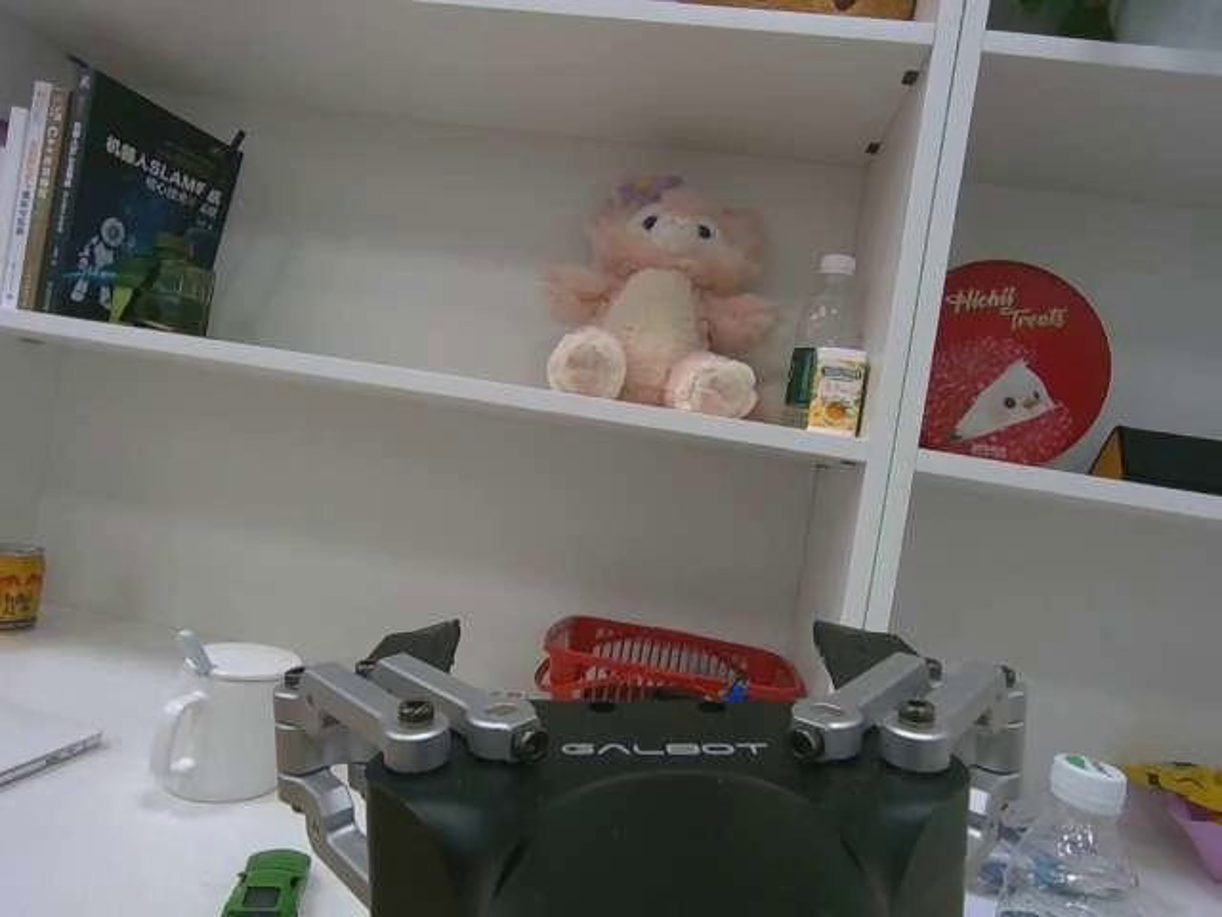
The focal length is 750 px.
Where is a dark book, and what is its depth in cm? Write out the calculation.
Pixel: (146, 186)
Opposite edges: (61, 188), (224, 218)
Size in the image = √((224 − 61)² + (218 − 188)²) = 166 px
True size ≈ 18.5 cm
Depth = focal length × true size ÷ size in the image = 750 × 18.5 ÷ 166 = 83.6 cm
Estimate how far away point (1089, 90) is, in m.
0.628
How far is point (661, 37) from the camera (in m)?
0.653
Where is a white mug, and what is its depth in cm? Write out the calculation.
Pixel: (214, 744)
Opposite edges: (206, 801), (239, 643)
Size in the image = √((239 − 206)² + (801 − 643)²) = 161 px
True size ≈ 11.5 cm
Depth = focal length × true size ÷ size in the image = 750 × 11.5 ÷ 161 = 53.6 cm
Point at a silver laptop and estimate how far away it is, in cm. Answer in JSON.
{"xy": [35, 740], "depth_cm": 56.3}
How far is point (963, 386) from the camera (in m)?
0.755
